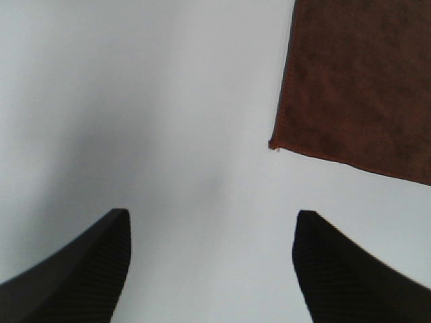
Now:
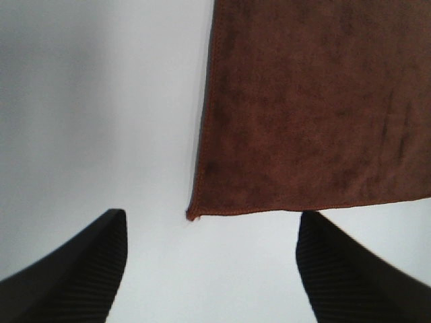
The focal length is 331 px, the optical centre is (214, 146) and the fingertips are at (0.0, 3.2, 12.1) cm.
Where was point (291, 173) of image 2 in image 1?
[357, 132]
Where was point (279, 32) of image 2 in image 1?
[346, 14]
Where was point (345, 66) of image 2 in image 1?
[403, 51]
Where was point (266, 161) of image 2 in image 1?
[335, 115]
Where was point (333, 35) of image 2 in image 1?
[391, 24]
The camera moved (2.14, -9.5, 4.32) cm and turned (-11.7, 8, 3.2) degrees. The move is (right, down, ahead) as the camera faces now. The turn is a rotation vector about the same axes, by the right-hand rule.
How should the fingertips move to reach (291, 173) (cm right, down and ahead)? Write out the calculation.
In image 1: (357, 132)
Lens distortion: small
Corrected for the turn = (357, 132) rotated by (11.7, -8, -3.2) degrees = (306, 58)
Shift in y = 58 - 173 = -115 px
Pixels from centre = 58 - 146 = -88 px
Depth = (focal length * move down - pixels from centre * move ahead) / shift = (331 * (-9.5) - (-88) * 4.32) / (-115) = (-3144.5 - (-380.16)) / (-115) = -2764.34 / (-115) = 24.0 cm
Right of the camera = (x - centre x) * depth / focal length = (291 - 214) * 24.0 / 331 = 5.6 cm
Down from the camera = (y - centre y) * depth / focal length = (173 - 146) * 24.0 / 331 = 2.0 cm
Offset = (right, down, depth) - fingertips = (5.6, 2.0, 24.0) - (0.0, 3.2, 12.1) = (5.6, -1.2, 11.9) cm
Between the fingers? no
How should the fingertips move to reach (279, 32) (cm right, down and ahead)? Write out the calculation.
In image 1: (346, 14)
Lens distortion: small
Corrected for the turn = (346, 14) rotated by (11.7, -8, -3.2) degrees = (296, -71)
Shift in y = -71 - 32 = -103 px
Pixels from centre = -71 - 146 = -217 px
Depth = (focal length * move down - pixels from centre * move ahead) / shift = (331 * (-9.5) - (-217) * 4.32) / (-103) = (-3144.5 - (-937.44)) / (-103) = -2207.06 / (-103) = 21.4 cm
Right of the camera = (x - centre x) * depth / focal length = (279 - 214) * 21.4 / 331 = 4.2 cm
Down from the camera = (y - centre y) * depth / focal length = (32 - 146) * 21.4 / 331 = -7.4 cm
Offset = (right, down, depth) - fingertips = (4.2, -7.4, 21.4) - (0.0, 3.2, 12.1) = (4.2, -10.6, 9.3) cm
Between the fingers? no
